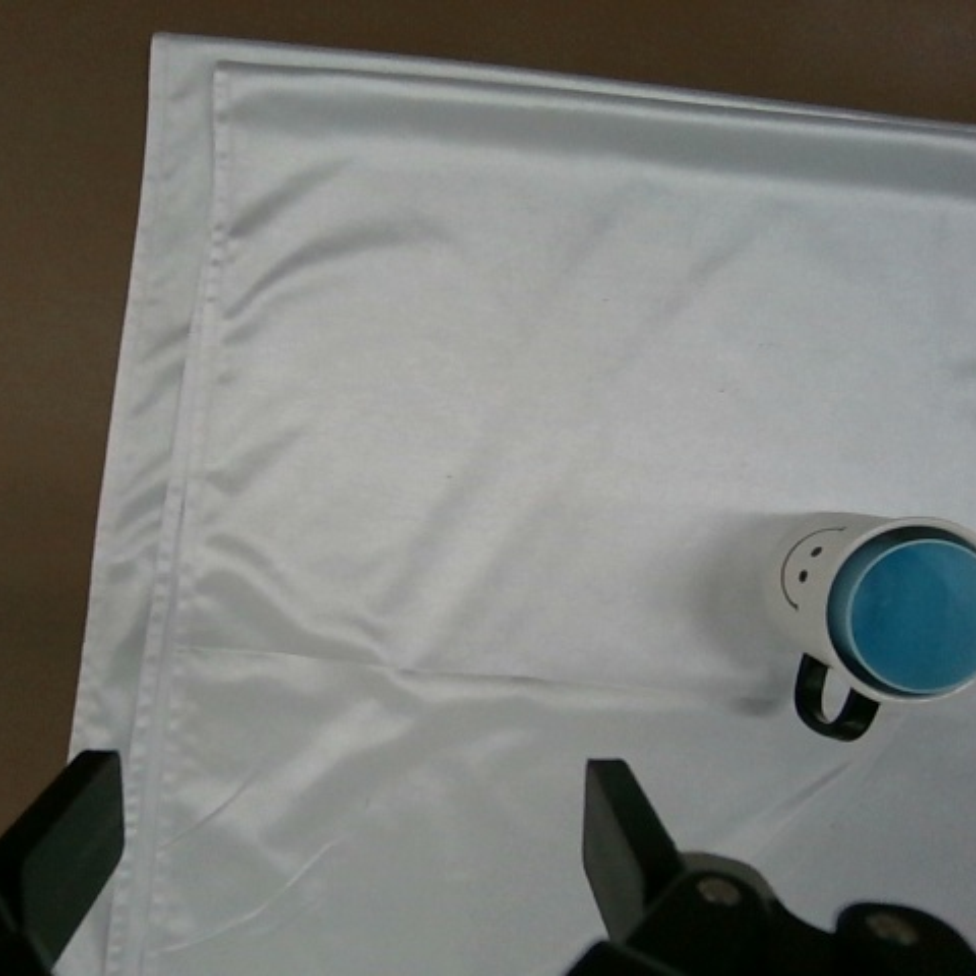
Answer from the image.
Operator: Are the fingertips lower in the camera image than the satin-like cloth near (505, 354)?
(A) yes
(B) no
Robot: A
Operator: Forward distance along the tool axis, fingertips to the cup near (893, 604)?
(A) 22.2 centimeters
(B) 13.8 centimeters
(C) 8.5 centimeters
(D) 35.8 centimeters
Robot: A
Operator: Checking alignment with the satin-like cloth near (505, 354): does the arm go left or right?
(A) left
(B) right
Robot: B
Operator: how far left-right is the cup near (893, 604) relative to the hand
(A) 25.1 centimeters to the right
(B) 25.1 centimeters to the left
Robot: A
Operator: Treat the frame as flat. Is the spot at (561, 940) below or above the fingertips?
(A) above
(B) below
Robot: B
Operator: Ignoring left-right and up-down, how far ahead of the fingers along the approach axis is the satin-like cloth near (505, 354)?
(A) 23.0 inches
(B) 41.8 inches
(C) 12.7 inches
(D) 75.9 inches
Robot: C
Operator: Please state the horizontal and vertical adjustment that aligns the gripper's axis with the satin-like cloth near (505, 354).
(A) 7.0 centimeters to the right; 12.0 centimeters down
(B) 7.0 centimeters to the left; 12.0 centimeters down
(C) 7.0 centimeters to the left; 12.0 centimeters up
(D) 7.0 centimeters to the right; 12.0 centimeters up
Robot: D
